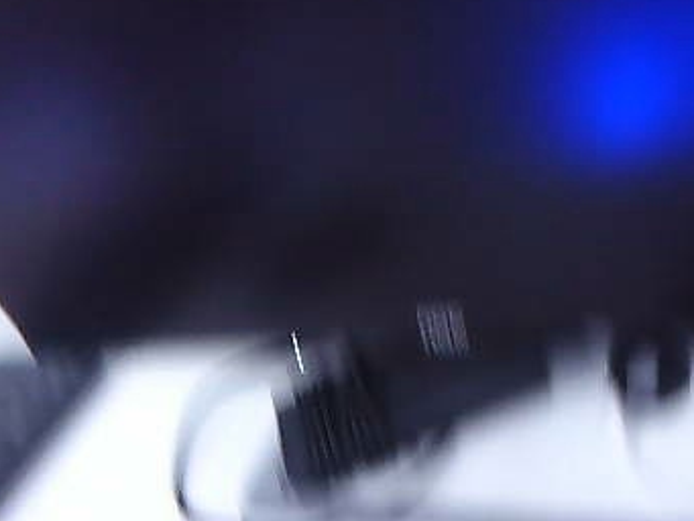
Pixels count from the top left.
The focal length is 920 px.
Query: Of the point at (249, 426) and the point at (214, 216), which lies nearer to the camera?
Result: point at (214, 216)
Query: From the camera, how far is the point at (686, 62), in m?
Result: 0.29
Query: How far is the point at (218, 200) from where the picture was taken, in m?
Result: 0.41
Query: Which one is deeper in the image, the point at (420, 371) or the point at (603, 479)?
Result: point at (420, 371)
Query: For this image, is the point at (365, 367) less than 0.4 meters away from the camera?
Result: Nope.
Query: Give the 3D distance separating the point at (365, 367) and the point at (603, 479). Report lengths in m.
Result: 0.14
